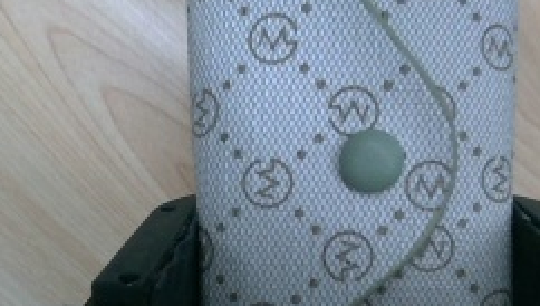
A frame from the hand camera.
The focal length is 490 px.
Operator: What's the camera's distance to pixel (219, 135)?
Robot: about 3 inches
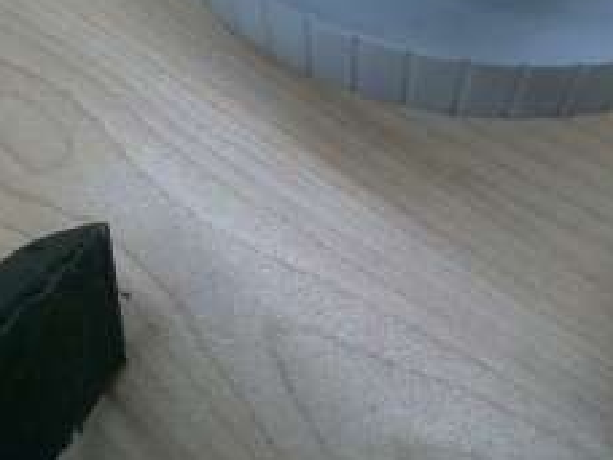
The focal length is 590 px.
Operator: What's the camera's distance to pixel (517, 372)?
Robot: about 4 inches
